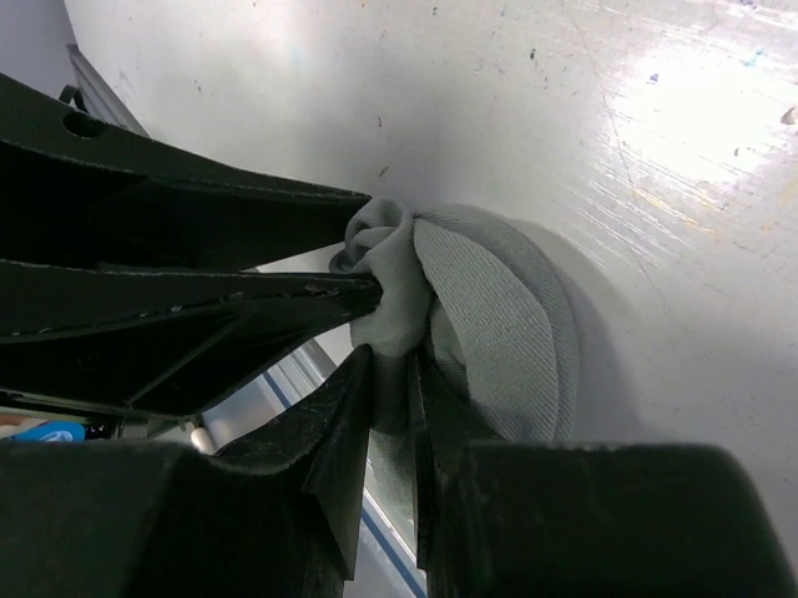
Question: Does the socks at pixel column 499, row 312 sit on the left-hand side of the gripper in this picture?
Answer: nope

